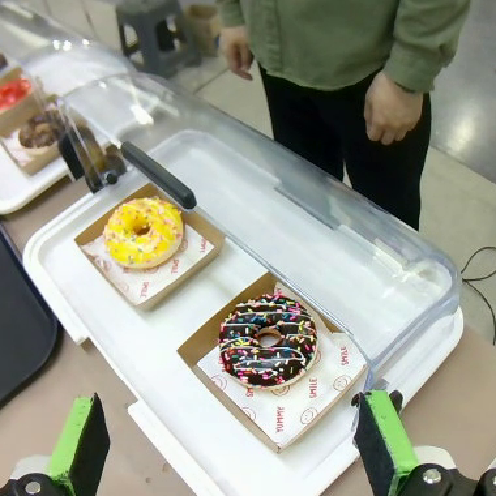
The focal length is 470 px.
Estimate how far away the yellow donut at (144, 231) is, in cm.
54.6
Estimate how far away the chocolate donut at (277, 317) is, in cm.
42.6
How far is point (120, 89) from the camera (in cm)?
46.7
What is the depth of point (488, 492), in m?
0.082
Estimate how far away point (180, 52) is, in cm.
250.9
